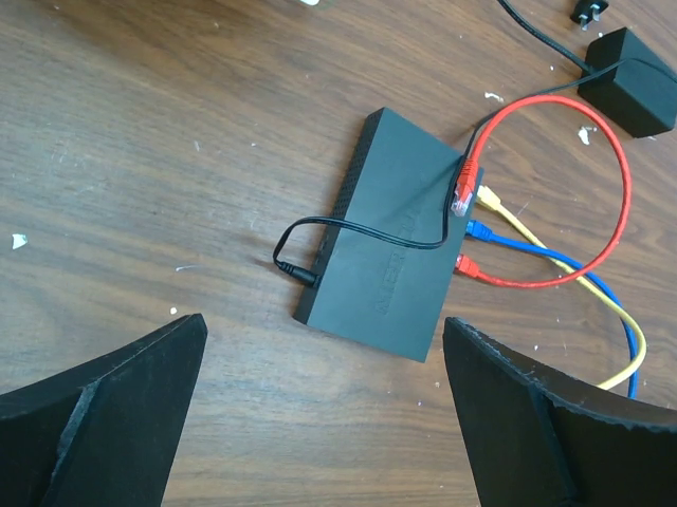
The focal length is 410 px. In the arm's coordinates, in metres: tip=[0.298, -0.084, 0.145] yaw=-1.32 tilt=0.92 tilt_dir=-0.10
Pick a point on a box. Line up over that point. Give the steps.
Box: at (389, 192)
Where the gripper would land: (246, 294)
Error right in the image ≈ 0.093 m
Error up in the image ≈ 0.069 m
Image right, in the arm's axes = (cos(yaw), sin(yaw)) = (cos(-1.32), sin(-1.32)) = (0.248, -0.969)
Image up, in the arm's axes = (-sin(yaw), cos(yaw)) = (0.969, 0.248)
Move = error right × image right + error up × image up = 0.093 × (0.248, -0.969) + 0.069 × (0.969, 0.248) = (0.090, -0.073) m
Target = tip + move = (0.298, -0.084) + (0.090, -0.073) = (0.388, -0.157) m
Length of the move = √(0.090² + (-0.073)²) = 0.116 m
Lined up before moving (within 0.02 m)? 0.116 ≥ 0.02, so no
